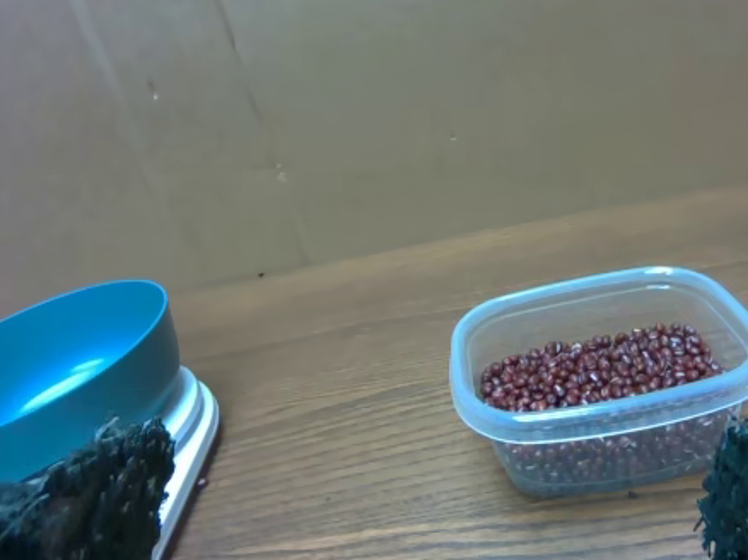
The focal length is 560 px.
1. In 3D, how far are the fingertips from the white scale seen at x=190, y=408, in centimeters?
33.9
2. What is the current distance between the fingertips and the blue bowl seen at x=12, y=398, in centimeters?
43.7
